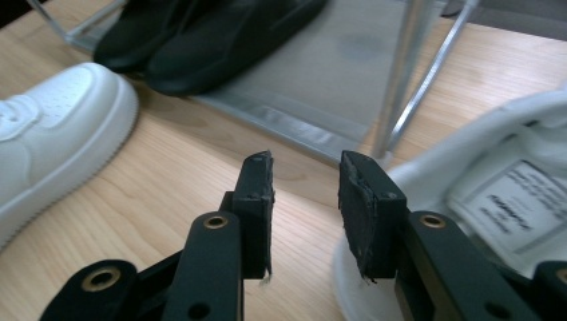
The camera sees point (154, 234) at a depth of 23.3 cm.
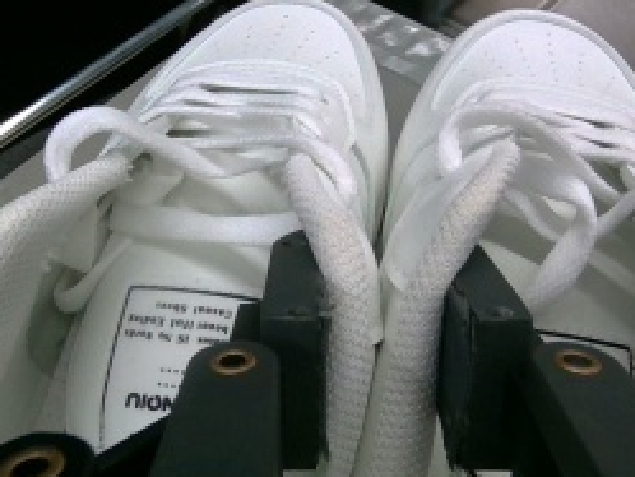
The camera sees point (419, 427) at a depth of 8.8 cm.
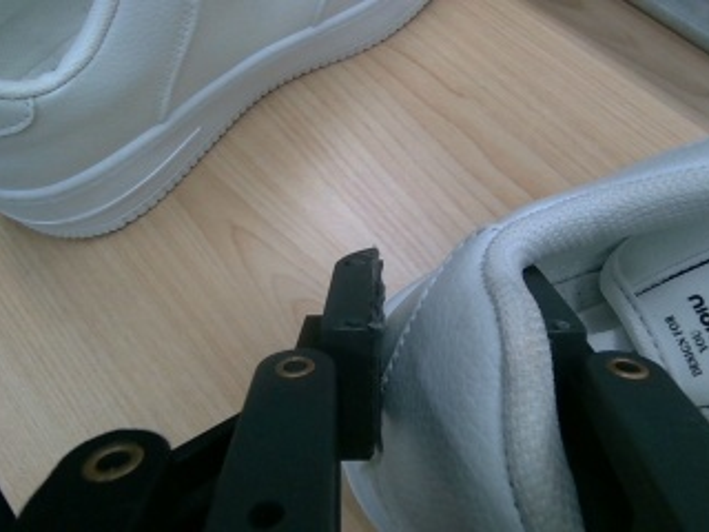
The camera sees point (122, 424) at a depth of 19.4 cm.
